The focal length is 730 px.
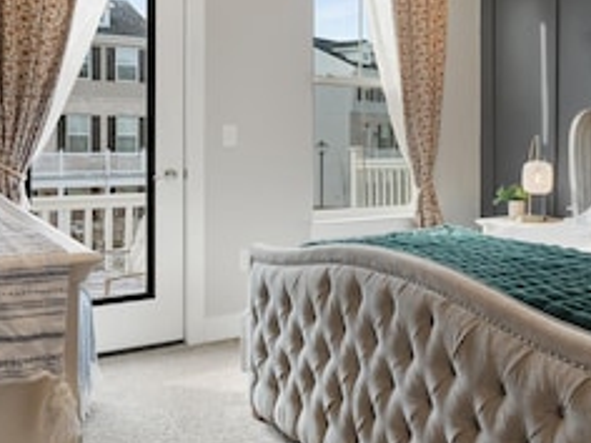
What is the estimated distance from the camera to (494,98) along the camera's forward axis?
5118 millimetres

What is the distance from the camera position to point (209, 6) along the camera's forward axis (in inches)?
169

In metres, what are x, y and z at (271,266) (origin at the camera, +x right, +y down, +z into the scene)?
(-0.07, 0.17, 3.01)

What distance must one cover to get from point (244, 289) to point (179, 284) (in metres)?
0.36

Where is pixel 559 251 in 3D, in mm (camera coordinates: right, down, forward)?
(995, 120, 2646)

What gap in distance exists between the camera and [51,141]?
416 cm

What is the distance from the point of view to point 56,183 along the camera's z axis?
13.9ft

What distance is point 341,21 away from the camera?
16.0 feet

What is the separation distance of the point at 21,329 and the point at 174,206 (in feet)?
10.3

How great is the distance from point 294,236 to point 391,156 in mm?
966

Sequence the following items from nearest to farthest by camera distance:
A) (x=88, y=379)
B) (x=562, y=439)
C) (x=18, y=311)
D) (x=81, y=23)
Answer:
(x=18, y=311), (x=562, y=439), (x=88, y=379), (x=81, y=23)

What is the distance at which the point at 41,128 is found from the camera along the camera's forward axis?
3.96 metres

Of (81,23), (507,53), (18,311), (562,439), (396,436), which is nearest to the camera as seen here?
(18,311)

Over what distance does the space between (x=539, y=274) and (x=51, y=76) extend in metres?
2.69

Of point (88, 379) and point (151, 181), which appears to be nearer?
point (88, 379)

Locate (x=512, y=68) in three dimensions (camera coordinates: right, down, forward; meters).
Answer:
(1.52, -1.08, 4.91)

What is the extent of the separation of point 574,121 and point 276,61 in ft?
6.08

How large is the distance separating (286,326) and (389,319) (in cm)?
73

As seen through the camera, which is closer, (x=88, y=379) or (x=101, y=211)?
(x=88, y=379)

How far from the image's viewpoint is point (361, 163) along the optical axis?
506 cm

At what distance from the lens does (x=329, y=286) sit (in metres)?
2.58

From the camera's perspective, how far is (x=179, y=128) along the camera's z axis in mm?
4344
